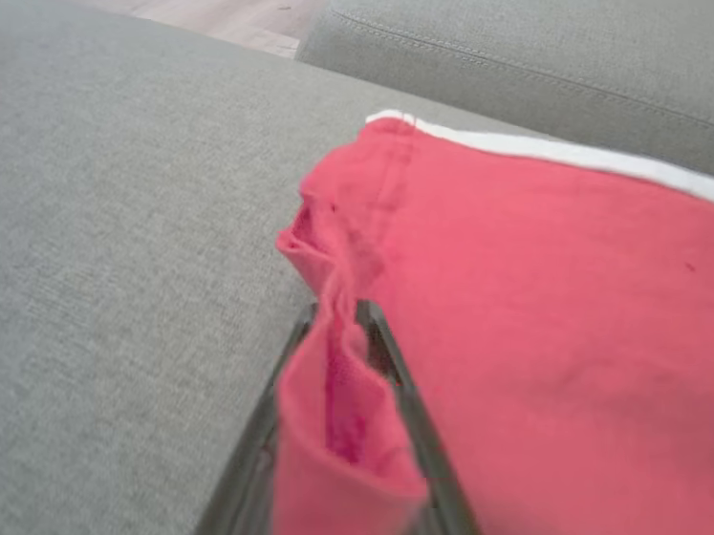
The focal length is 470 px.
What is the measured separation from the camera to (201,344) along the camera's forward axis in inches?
5.62

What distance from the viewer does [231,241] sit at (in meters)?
0.173

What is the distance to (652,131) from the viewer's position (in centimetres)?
39.5

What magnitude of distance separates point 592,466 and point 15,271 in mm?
184

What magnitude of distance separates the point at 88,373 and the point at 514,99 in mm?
401

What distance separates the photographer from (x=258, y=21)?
118.1 centimetres

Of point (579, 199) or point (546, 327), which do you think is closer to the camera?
point (546, 327)

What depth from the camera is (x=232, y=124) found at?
230 millimetres

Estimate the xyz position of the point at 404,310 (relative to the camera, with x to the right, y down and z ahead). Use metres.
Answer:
(0.014, 0.013, 0.139)

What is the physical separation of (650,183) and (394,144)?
0.356ft

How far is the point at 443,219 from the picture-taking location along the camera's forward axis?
0.172 metres

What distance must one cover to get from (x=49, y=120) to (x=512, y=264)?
21.7 centimetres

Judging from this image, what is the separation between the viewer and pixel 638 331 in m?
0.146

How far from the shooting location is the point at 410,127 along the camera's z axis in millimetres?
202

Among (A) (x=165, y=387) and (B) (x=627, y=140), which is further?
(B) (x=627, y=140)

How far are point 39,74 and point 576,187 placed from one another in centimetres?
27.7

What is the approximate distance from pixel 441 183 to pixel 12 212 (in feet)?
0.540

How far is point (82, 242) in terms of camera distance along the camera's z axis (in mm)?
166

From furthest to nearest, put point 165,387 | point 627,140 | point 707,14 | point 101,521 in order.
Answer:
point 707,14, point 627,140, point 165,387, point 101,521

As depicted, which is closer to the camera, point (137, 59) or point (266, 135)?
point (266, 135)

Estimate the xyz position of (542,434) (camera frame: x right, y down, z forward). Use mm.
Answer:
(47, 42, 119)

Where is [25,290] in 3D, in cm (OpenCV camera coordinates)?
(-11.0, 0.8, 15.0)

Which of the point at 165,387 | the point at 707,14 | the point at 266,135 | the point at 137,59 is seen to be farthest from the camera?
the point at 707,14
